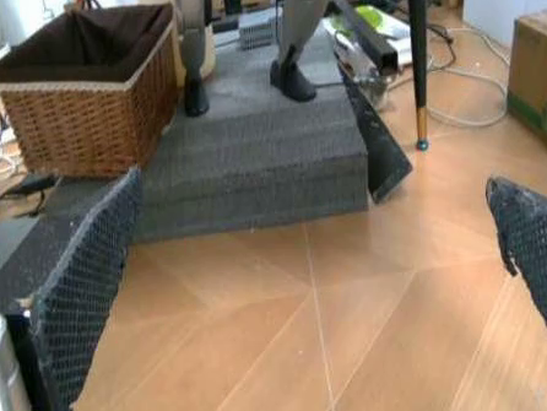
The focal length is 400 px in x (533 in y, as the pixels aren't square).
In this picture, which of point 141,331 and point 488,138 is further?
point 488,138

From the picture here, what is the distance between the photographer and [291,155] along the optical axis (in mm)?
930

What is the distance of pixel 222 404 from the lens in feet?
2.143

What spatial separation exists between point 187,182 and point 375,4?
1402 millimetres

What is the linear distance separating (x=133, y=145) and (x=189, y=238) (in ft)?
0.697

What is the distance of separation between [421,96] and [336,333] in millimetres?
556

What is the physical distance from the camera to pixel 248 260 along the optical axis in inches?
34.62

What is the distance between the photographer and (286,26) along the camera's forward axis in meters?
1.049

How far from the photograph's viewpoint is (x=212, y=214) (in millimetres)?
944

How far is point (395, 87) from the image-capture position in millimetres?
1353

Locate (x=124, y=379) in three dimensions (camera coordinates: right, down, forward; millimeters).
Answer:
(-265, 232, 714)

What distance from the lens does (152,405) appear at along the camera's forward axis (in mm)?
670

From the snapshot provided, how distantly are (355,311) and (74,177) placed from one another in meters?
0.732

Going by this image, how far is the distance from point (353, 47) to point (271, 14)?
33.9 cm

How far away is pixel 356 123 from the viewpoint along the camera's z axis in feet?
3.245

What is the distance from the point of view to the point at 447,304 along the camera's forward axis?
718 millimetres

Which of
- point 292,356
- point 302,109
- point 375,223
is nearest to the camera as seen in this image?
point 292,356

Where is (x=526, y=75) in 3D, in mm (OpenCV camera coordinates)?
(686, -264, 1050)

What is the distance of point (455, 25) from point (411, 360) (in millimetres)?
1467

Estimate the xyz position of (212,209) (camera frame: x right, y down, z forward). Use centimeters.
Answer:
(-14.3, 0.5, 93.8)

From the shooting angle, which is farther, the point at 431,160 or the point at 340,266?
the point at 431,160

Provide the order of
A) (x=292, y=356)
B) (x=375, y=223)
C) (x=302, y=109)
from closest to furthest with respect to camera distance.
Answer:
(x=292, y=356)
(x=375, y=223)
(x=302, y=109)

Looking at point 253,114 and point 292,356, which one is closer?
point 292,356
